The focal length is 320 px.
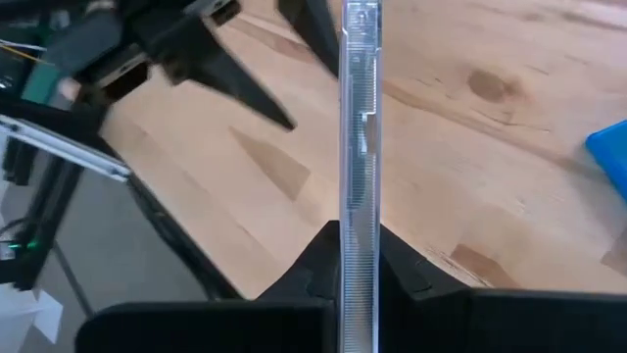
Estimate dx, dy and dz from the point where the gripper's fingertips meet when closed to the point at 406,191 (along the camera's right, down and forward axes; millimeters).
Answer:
(53, -9, 122)

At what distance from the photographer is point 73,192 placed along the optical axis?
0.49 m

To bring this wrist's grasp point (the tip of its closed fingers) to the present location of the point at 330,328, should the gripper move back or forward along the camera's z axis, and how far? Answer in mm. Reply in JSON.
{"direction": "back", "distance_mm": 69}

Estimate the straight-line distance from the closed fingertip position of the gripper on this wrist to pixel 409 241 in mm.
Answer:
131

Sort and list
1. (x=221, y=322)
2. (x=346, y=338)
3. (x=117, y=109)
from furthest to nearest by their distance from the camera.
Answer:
(x=117, y=109)
(x=346, y=338)
(x=221, y=322)

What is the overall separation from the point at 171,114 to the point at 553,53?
0.38 metres

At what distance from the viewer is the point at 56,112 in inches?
16.88

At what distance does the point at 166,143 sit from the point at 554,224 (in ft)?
1.27

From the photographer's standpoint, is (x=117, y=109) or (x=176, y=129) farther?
(x=117, y=109)

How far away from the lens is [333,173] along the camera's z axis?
26.3cm

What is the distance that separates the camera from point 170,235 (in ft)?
1.16

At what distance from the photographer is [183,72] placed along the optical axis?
0.549 ft

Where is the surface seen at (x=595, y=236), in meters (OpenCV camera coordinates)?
(0.154, 0.033, 0.175)

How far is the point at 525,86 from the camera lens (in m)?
0.20

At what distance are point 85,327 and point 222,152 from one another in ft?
1.01

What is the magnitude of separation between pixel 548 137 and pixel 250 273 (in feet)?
0.83

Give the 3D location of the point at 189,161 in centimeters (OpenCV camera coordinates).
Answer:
(-14.6, -1.9, 35.7)

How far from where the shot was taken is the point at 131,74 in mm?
169

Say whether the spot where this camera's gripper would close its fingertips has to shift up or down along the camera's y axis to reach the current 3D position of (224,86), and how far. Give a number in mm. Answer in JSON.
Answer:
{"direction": "up", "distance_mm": 67}

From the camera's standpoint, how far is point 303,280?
0.06m

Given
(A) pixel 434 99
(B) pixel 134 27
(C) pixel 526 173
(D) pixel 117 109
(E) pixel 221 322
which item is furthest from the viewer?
(D) pixel 117 109

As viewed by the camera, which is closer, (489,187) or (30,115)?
(489,187)

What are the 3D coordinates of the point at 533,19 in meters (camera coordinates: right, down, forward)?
(0.139, -0.103, 0.203)

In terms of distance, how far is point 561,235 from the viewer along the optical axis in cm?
18.2

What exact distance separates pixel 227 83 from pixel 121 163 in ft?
1.12

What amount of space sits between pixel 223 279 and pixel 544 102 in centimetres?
29.7

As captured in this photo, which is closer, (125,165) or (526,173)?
(526,173)
